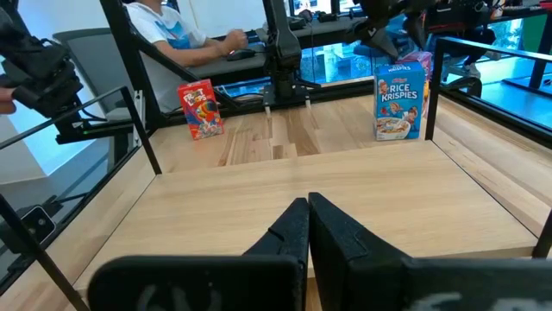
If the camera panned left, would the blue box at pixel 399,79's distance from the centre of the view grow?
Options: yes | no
yes
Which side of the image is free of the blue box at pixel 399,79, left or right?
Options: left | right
left
